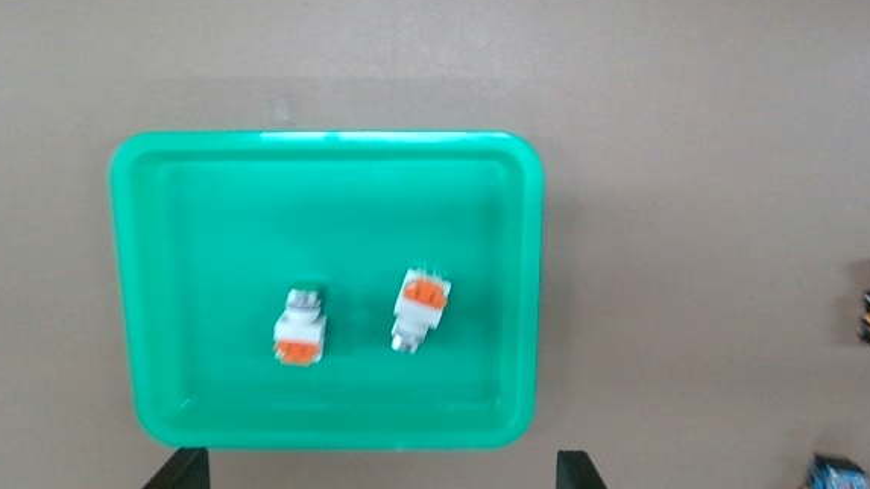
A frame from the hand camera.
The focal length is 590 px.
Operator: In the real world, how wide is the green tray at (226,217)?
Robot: 32.9 cm
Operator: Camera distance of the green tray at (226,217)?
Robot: 48.1 cm
